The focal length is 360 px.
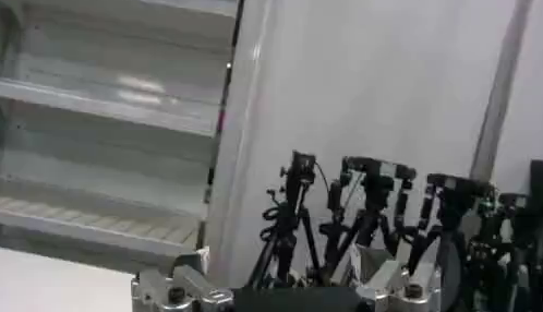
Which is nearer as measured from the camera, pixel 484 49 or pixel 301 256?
pixel 301 256

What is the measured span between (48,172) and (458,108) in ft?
5.673

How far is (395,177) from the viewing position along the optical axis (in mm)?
1189

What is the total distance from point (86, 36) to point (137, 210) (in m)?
0.700

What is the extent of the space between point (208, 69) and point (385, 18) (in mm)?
780

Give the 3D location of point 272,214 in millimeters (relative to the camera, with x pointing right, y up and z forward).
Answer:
(2, -218, 1334)

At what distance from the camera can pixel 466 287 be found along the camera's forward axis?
113.8 cm

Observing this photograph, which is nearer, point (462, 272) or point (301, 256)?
point (462, 272)

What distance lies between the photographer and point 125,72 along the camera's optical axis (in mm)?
1426

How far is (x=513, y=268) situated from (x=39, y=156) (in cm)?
173.9

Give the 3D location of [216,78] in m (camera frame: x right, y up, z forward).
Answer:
(-0.213, 0.299, 1.425)

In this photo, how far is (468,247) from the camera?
1.169 m

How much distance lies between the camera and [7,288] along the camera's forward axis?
20.88 inches

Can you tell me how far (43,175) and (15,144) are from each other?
158mm

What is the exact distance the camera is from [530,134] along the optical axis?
159.5 centimetres

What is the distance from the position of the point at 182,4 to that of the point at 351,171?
0.709m

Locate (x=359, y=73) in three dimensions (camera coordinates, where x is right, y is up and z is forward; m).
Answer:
(0.377, 0.350, 1.570)

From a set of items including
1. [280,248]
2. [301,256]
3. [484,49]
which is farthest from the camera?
[484,49]

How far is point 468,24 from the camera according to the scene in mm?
1567

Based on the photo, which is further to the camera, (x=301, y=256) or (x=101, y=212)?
(x=301, y=256)

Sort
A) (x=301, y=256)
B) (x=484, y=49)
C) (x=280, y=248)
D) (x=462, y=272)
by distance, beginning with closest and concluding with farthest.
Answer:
(x=280, y=248) → (x=462, y=272) → (x=301, y=256) → (x=484, y=49)

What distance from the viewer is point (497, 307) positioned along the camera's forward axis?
3.702 ft

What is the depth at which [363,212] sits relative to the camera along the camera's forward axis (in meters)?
1.200
